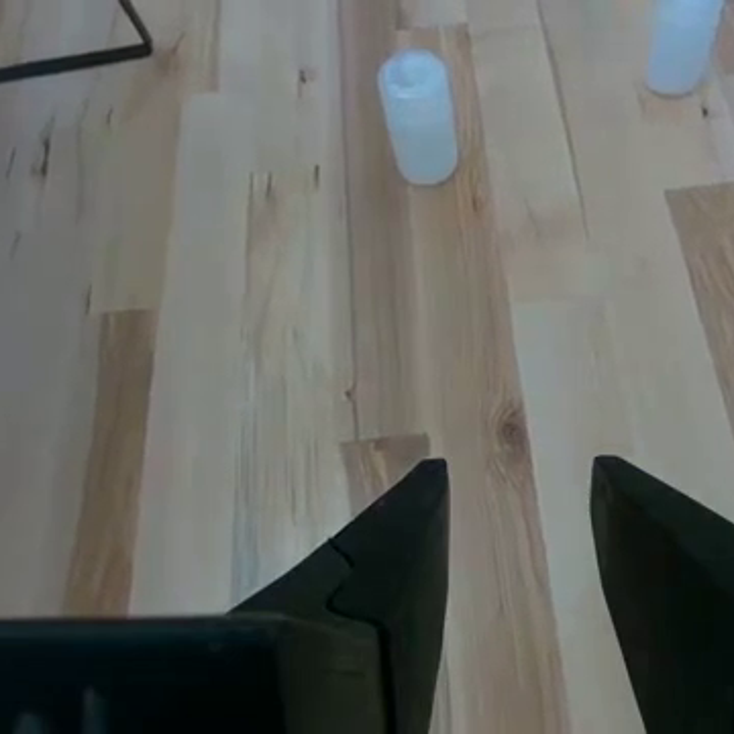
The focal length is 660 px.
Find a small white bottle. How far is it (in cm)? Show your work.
Pixel: (414, 72)
Opposite edges: (407, 52), (434, 184)
Size in pixels = sqrt((434 - 407)**2 + (184 - 52)**2) = 135 px
Physical size ~ 6.5 cm
Depth = focal length * physical size / size in pixels = 660 * 6.5 / 135 = 31.8 cm
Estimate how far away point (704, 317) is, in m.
0.310
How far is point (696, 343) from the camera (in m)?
0.305
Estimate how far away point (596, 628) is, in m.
0.257
